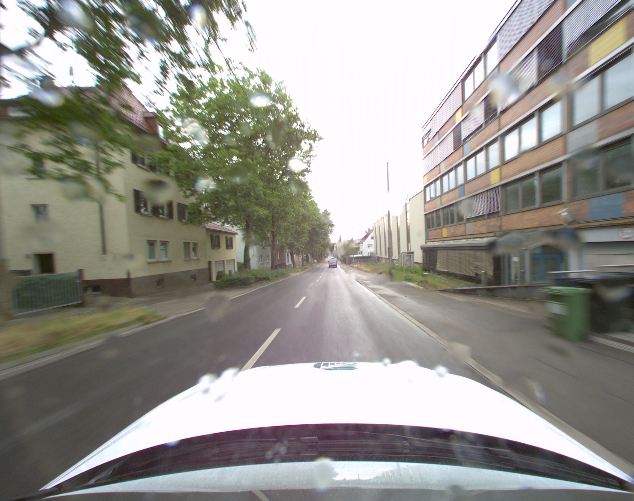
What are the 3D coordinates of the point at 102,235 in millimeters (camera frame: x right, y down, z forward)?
(-12025, -777, 15835)

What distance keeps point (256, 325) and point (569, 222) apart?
50.0 ft

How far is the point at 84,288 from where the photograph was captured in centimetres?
1292

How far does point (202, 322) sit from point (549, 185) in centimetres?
2201

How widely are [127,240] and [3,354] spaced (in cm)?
1305

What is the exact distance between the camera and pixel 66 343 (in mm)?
5157

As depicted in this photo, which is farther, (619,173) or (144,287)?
(144,287)

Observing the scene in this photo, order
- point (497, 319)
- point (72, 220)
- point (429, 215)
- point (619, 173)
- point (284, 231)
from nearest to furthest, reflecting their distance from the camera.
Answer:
point (497, 319)
point (619, 173)
point (72, 220)
point (284, 231)
point (429, 215)

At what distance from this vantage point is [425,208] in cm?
3212

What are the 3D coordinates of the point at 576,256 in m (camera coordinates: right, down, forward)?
(12.77, 0.29, 12.42)

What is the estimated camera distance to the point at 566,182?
1254 centimetres

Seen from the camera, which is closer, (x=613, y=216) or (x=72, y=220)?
(x=613, y=216)

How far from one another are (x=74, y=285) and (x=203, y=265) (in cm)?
1178

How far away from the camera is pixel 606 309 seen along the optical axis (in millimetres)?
4530

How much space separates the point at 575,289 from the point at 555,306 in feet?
1.37

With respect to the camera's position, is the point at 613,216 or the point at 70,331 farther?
the point at 613,216

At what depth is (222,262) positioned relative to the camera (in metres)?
29.9

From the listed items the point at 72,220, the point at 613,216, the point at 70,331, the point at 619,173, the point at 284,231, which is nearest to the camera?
the point at 70,331

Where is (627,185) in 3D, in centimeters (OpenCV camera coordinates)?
(1223, -254, 993)

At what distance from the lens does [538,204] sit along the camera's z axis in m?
14.3

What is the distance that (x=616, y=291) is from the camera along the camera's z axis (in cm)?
450

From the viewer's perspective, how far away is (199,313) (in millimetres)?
8642

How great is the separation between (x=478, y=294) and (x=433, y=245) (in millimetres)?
16408
